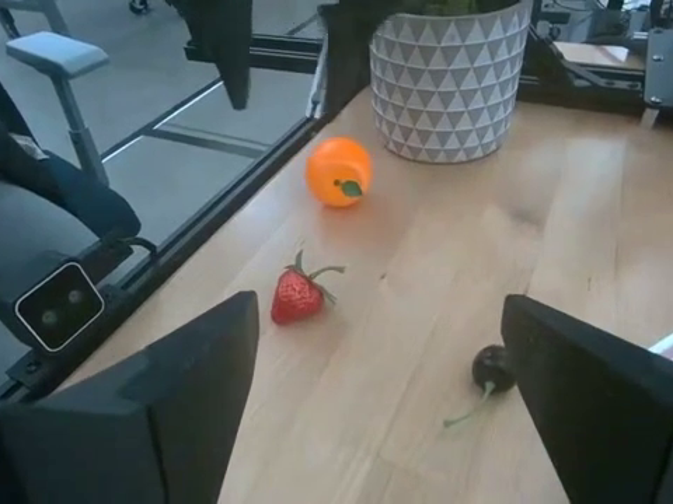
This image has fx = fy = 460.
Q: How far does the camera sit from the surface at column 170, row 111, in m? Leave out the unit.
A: 2.722
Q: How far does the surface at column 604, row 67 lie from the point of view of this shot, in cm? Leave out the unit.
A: 49.1
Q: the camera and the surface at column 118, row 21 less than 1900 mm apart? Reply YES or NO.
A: NO
